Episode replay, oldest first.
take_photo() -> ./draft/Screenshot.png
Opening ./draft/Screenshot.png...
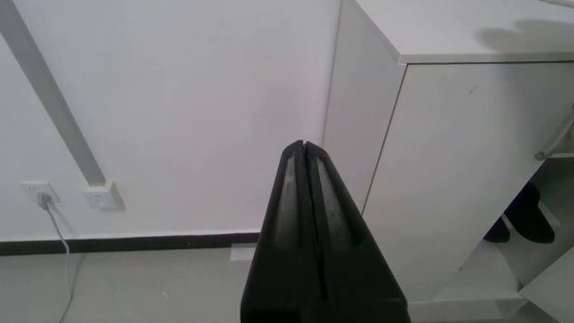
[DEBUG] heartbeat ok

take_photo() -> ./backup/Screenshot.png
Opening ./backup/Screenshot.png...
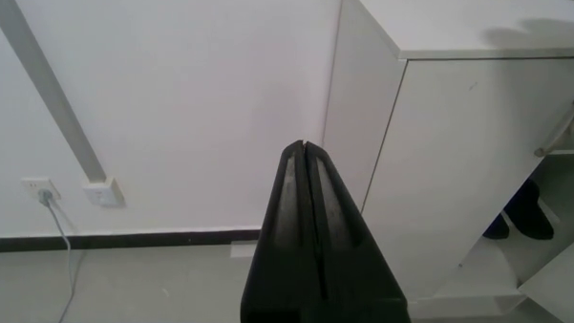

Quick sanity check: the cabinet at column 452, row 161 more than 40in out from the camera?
no
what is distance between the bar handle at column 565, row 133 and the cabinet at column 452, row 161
6.1in
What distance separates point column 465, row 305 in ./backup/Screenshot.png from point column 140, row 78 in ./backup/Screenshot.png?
45.2in
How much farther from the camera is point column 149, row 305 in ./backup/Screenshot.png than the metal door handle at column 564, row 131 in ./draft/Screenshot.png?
20.5in
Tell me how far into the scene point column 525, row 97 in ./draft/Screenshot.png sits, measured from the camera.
16.1in
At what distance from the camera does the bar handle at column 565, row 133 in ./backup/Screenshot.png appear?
17.9in
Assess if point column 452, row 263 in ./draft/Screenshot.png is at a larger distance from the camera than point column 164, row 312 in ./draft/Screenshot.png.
no
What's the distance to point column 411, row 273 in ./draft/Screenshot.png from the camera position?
28.8in
